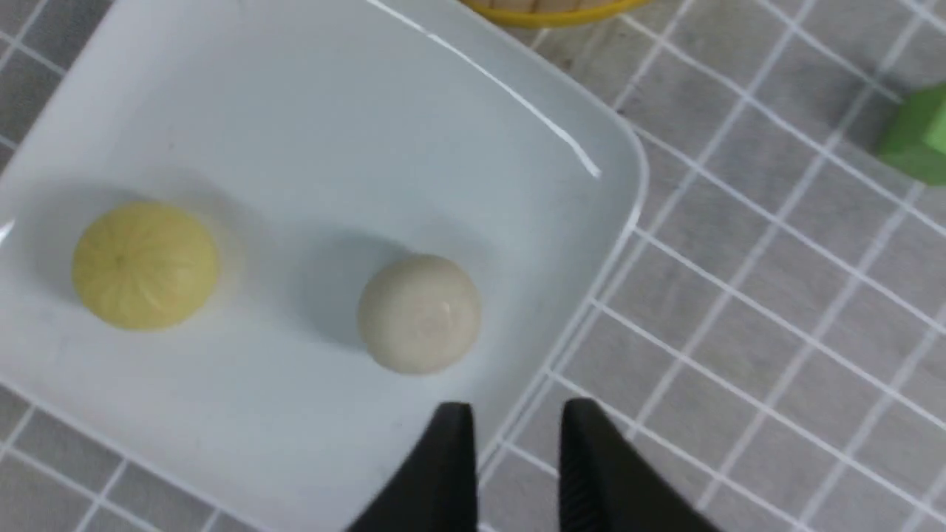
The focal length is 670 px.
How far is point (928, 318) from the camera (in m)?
0.313
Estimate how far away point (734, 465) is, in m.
0.310
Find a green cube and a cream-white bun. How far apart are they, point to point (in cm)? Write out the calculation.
Green cube: at (921, 140), depth ≈ 27.9 cm
Cream-white bun: at (418, 312), depth ≈ 26.1 cm
Difference in the image plane ≈ 21.9 cm
Depth difference = 27.9 - 26.1 = 1.8 cm
Straight-line distance = √(difference in the image plane² + depth difference²) = √(21.9² + 1.8²) = 22.0 cm
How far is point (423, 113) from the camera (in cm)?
28.4
